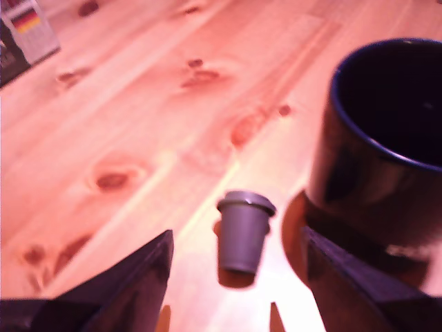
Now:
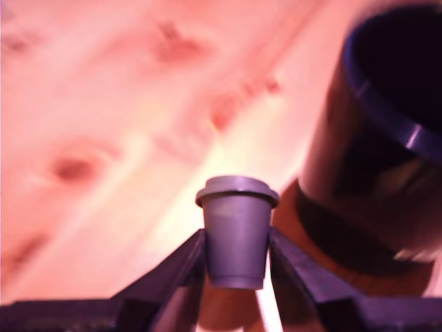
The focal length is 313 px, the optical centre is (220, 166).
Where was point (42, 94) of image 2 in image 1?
[86, 117]
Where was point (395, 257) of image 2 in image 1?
[391, 253]
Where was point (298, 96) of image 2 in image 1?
[308, 118]
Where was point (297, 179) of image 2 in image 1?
[304, 188]
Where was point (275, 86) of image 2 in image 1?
[287, 109]
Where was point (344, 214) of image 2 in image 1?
[343, 215]
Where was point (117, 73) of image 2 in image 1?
[149, 100]
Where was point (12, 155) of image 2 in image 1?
[61, 168]
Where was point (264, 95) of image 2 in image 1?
[278, 118]
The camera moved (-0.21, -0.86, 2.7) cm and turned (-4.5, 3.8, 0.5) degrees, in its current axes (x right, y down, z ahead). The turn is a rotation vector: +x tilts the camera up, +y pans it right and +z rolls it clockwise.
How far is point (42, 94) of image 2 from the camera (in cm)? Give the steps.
Same point in image 1: (86, 117)
Lens distortion: small
Without the rotation = (86, 117) rotated by (4.5, -3.8, -0.5) degrees = (58, 91)
Disparity in x = 58 − 42 = 16 px
Pixels from centre = 58 − 220 = -162 px
Depth = (focal length × move right − pixels from centre × move ahead) / disparity = (313 × (-0.21) − (-162) × 2.7) / 16 = (-65.73 − (-437.4)) / 16 = 371.67 / 16 = 23.2 cm
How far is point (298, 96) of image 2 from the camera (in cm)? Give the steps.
Same point in image 1: (308, 118)
Lens distortion: small
Without the rotation = (308, 118) rotated by (4.5, -3.8, -0.5) degrees = (287, 93)
Disparity in x = 287 − 298 = -11 px
Pixels from centre = 287 − 220 = 67 px
Depth = (focal length × move right − pixels from centre × move ahead) / disparity = (313 × (-0.21) − 67 × 2.7) / (-11) = (-65.73 − 180.9) / (-11) = -246.63 / (-11) = 22.4 cm
